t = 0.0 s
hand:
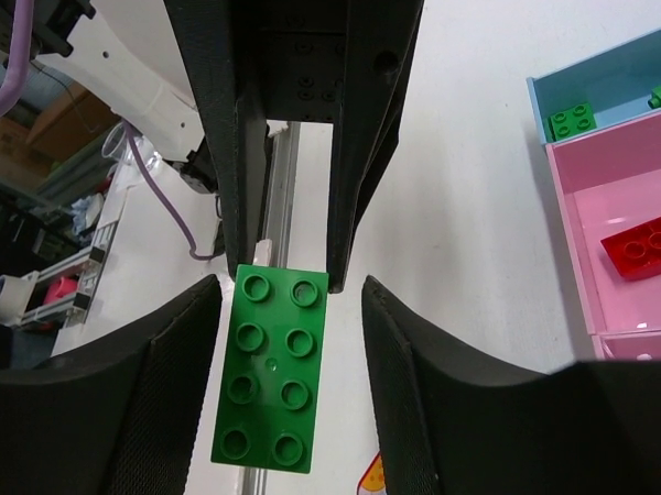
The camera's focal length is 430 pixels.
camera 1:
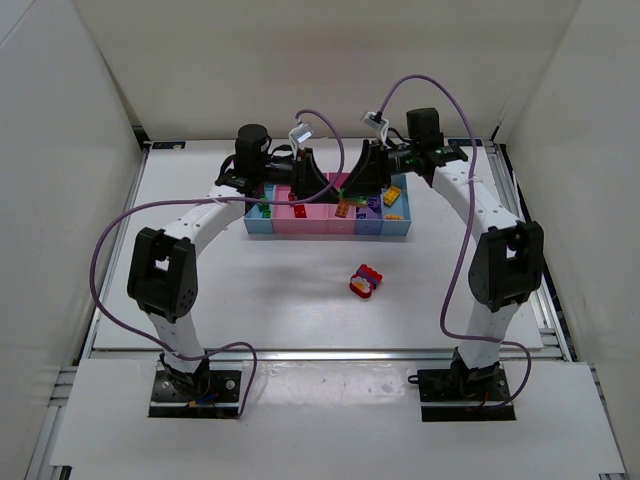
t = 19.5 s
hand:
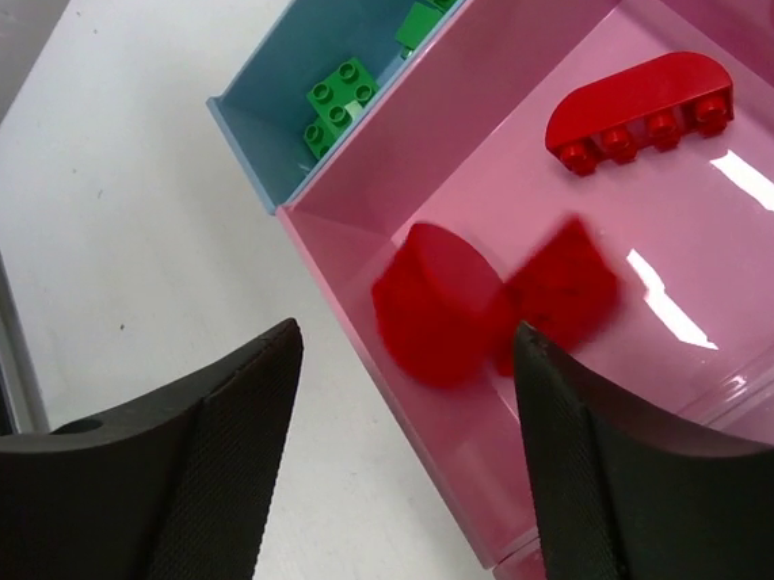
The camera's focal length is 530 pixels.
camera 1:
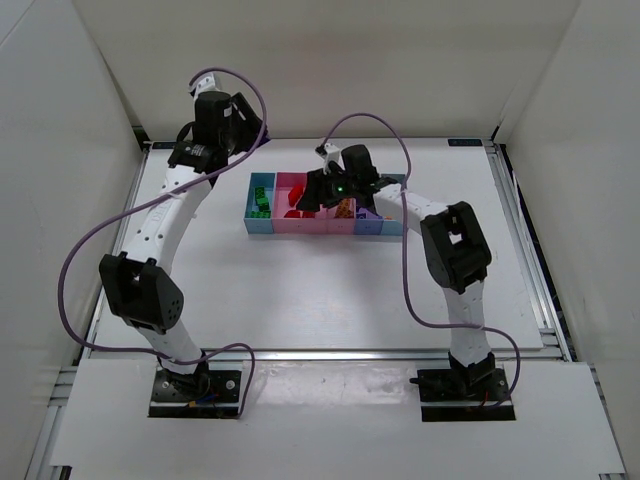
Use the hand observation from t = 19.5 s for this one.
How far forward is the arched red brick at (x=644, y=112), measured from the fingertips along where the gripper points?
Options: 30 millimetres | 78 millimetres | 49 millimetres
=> 78 millimetres
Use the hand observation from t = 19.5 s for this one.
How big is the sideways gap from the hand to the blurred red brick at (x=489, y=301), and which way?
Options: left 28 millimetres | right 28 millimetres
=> right 28 millimetres
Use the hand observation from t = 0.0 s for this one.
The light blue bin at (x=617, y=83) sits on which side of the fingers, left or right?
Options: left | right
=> right
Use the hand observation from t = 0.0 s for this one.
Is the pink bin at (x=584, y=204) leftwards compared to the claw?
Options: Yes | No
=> No
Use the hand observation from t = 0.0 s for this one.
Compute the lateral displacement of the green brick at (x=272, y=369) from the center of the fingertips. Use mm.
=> Left 5 millimetres.
